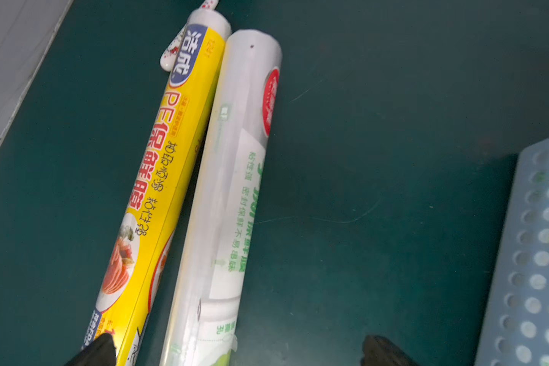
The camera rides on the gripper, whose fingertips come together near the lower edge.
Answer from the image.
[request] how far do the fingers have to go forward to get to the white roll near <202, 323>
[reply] 5.3 centimetres
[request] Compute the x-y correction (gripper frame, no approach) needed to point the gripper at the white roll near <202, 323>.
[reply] 2.7 centimetres to the left, 5.0 centimetres down
